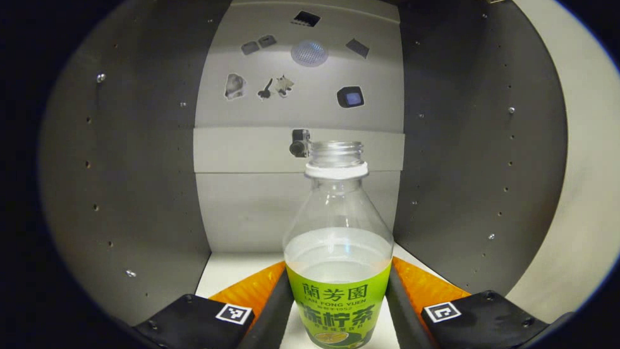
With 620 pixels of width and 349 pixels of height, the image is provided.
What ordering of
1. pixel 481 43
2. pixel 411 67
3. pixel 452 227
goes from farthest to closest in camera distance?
pixel 411 67, pixel 452 227, pixel 481 43

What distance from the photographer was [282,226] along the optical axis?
13.14 inches

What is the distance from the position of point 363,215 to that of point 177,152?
24.2cm

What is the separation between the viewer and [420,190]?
0.960 feet

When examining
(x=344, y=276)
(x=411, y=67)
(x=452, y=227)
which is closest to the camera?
(x=344, y=276)

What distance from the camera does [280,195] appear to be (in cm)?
31.9

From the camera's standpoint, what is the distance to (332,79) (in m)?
0.296

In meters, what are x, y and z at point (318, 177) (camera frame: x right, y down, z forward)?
(0.004, 0.002, 0.105)

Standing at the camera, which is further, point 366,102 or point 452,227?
point 366,102

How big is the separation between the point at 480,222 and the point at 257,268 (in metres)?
0.334

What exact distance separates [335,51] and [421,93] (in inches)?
6.60

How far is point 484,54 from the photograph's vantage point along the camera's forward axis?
0.128 metres

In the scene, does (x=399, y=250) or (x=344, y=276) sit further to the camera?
(x=399, y=250)

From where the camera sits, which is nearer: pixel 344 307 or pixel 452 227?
pixel 344 307

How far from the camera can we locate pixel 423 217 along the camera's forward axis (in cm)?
28.6

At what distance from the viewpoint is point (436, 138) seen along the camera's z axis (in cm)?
24.9

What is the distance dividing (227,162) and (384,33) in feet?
1.295

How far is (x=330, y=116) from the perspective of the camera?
0.309 meters

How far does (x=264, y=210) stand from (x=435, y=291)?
11.07 inches

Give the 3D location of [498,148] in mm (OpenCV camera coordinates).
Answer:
(202, -30, 146)

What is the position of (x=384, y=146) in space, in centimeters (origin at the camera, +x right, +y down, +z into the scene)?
(12.7, -5.5, 32.5)

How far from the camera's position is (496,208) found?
0.150 metres

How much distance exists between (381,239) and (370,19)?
1.426ft
